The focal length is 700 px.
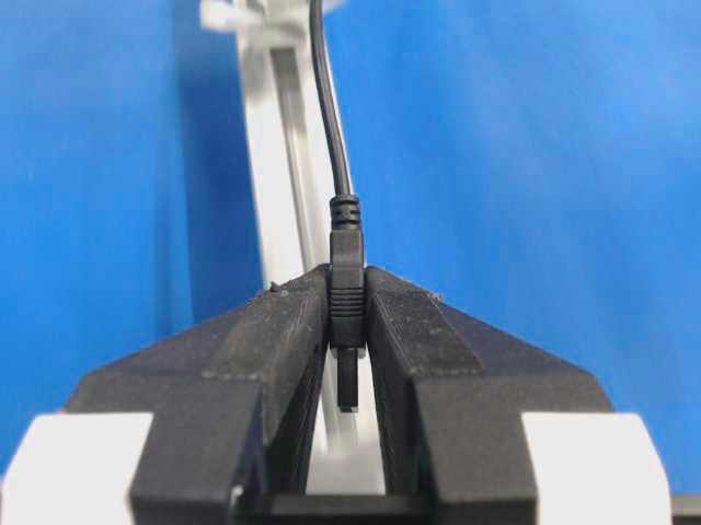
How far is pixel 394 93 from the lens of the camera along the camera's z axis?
0.259 metres

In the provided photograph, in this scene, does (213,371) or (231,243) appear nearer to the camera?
(213,371)

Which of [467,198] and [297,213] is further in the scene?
[467,198]

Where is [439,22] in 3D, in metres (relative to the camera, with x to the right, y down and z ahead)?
(0.041, -0.093, 0.276)

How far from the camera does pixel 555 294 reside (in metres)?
0.230

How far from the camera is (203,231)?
22.7 centimetres

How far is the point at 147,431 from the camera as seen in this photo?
0.067 metres

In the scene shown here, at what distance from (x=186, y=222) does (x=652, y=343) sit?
156mm

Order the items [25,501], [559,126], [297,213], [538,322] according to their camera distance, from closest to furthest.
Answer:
[25,501]
[297,213]
[538,322]
[559,126]

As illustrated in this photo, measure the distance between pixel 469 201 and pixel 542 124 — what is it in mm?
47

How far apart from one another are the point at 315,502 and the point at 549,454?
22 mm

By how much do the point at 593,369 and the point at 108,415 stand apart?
0.603 feet

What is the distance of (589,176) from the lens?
0.251 metres

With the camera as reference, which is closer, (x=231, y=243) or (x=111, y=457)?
(x=111, y=457)

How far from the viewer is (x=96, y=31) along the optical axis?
0.257m

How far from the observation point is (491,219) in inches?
9.43

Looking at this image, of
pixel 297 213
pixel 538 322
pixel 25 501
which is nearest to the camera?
pixel 25 501

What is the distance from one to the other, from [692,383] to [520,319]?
0.190 feet

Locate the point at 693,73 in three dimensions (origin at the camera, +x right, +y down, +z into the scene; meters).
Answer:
(0.142, -0.074, 0.277)

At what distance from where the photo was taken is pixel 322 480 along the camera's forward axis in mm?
170

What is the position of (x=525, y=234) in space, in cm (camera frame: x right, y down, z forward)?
(6.4, -0.8, 23.8)

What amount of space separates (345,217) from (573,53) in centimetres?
16.8

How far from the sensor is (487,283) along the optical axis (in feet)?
0.752
